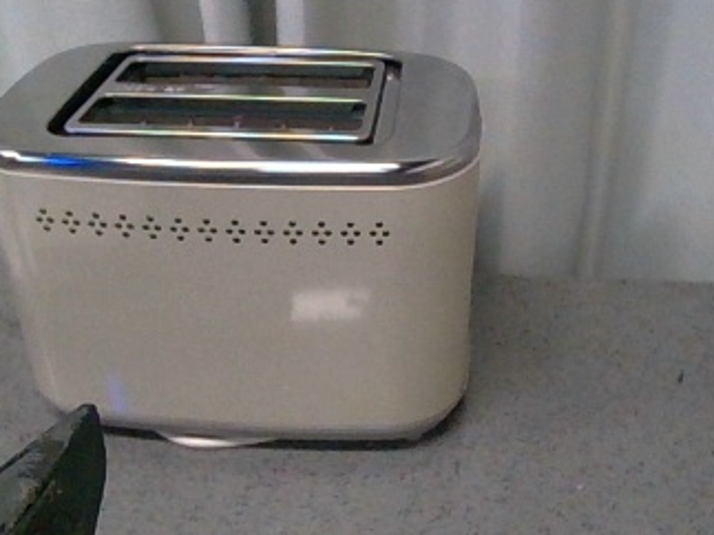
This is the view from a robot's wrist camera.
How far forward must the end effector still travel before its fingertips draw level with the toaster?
Approx. 28.1 cm

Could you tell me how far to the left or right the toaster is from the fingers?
Left: 7.7 cm

